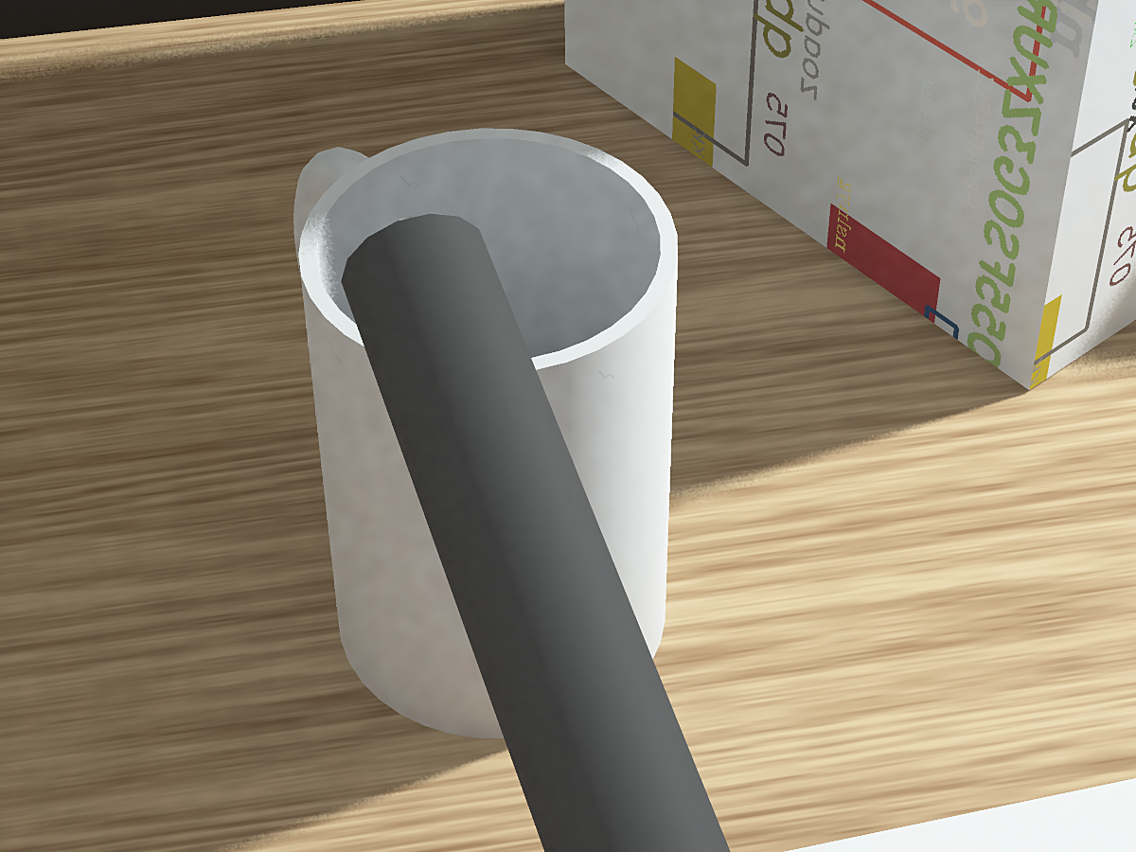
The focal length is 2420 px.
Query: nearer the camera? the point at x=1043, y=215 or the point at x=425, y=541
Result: the point at x=425, y=541
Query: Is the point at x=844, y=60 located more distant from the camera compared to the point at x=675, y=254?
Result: yes
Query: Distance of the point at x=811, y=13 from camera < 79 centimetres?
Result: yes
